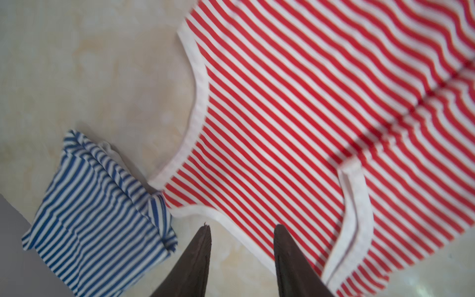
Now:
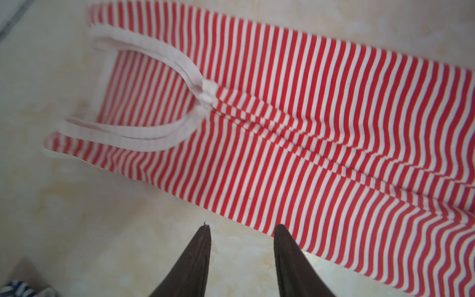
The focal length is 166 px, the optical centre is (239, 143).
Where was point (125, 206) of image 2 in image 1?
[147, 43]
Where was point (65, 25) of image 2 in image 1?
out of view
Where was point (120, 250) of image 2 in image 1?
[152, 91]
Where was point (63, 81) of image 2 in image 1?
out of view
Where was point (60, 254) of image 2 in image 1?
[103, 111]
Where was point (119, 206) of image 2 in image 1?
[141, 45]
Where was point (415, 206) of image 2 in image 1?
out of view
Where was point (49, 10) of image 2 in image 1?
out of view
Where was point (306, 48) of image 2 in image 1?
out of view
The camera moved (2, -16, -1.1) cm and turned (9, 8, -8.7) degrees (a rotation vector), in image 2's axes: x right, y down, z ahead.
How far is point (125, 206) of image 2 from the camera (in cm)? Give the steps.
Same point in image 1: (147, 43)
Lens distortion: small, but non-square pixels can throw off triangulation
Depth ≈ 19.5 cm
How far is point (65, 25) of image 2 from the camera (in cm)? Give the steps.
Same point in image 1: out of view, so can't triangulate
Depth ≈ 20.5 cm
